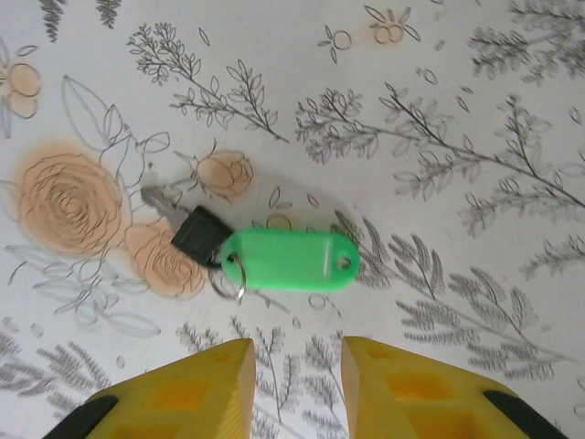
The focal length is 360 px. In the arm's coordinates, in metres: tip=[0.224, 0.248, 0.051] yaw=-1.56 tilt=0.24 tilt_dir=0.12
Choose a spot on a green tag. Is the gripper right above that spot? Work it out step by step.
Green tag: at (279, 260)
Spot straight below the gripper: (300, 293)
Gap right in the picture ≈ -0.008 m
Gap up in the picture ≈ 0.015 m
Picture right, in the arm's axes = (cos(yaw), sin(yaw)) = (cos(-1.56), sin(-1.56)) = (0.011, -1.000)
Picture up, in the arm's axes = (-sin(yaw), cos(yaw)) = (1.000, 0.011)
Move = gap right × picture right + gap up × picture up = -0.008 × (0.011, -1.000) + 0.015 × (1.000, 0.011) = (0.015, 0.008) m
Target = tip + move = (0.224, 0.248) + (0.015, 0.008) = (0.239, 0.256) m
Distance to move = √(0.015² + 0.008²) = 0.017 m
Lined up (within 0.02 m)? 0.017 < 0.02, so yes
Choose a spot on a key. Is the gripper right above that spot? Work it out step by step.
Key: at (202, 233)
Spot straight below the gripper: (300, 293)
Gap right in the picture ≈ -0.034 m
Gap up in the picture ≈ 0.024 m
Picture right, in the arm's axes = (cos(yaw), sin(yaw)) = (cos(-1.56), sin(-1.56)) = (0.011, -1.000)
Picture up, in the arm's axes = (-sin(yaw), cos(yaw)) = (1.000, 0.011)
Move = gap right × picture right + gap up × picture up = -0.034 × (0.011, -1.000) + 0.024 × (1.000, 0.011) = (0.024, 0.034) m
Target = tip + move = (0.224, 0.248) + (0.024, 0.034) = (0.248, 0.282) m
Distance to move = √(0.024² + 0.034²) = 0.042 m
Lined up (within 0.02 m)? 0.042 ≥ 0.02, so no
